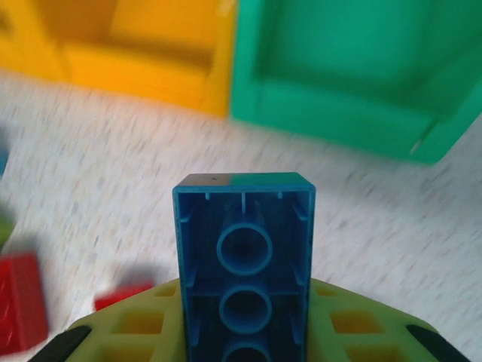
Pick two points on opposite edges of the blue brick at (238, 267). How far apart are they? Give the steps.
Real size ≈ 3.1 cm
Endpoints: (179, 267), (310, 267)
Size in pixels = 310 − 179 = 131 px
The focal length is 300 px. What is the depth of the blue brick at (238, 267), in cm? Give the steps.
Distance = focal length × real size ÷ size in pixels = 300 × 3.1 ÷ 131 = 7.1 cm
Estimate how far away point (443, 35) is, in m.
0.165
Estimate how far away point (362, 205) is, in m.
0.193
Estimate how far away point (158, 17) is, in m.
0.214
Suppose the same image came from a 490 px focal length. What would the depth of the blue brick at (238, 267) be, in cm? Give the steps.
Distance = focal length × real size ÷ size in pixels = 490 × 3.1 ÷ 131 = 11.6 cm
